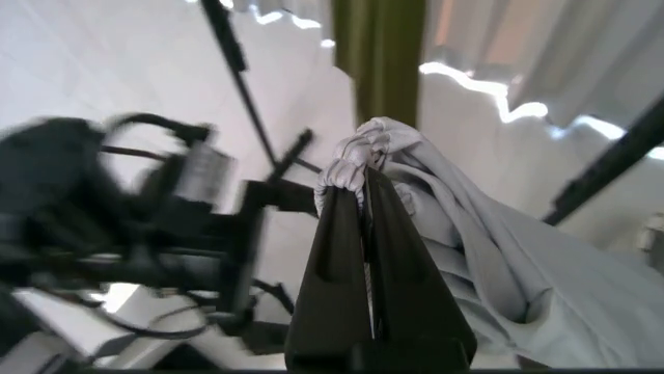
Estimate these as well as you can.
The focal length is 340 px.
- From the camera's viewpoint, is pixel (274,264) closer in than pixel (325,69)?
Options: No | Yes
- Yes
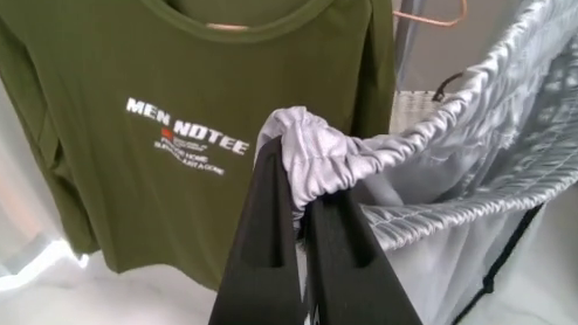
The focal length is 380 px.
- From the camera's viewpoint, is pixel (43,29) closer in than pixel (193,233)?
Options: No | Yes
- Yes
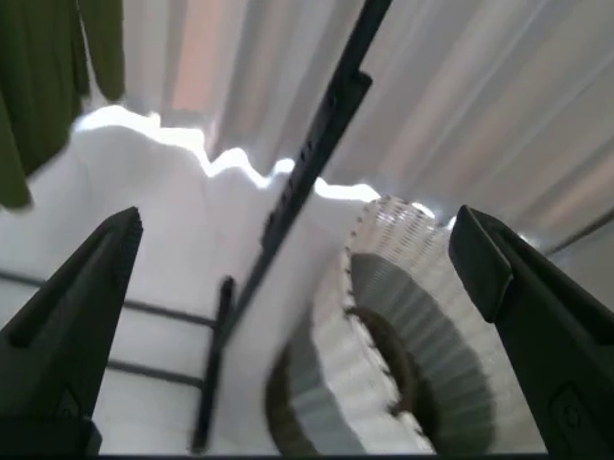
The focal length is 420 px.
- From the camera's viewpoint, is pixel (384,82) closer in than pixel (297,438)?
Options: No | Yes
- No
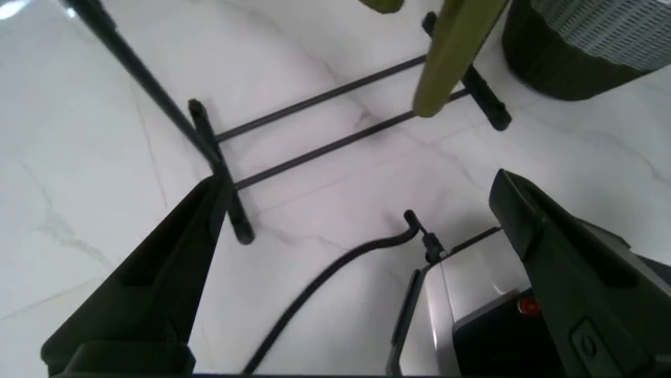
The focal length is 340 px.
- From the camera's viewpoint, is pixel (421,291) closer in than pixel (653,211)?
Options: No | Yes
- Yes
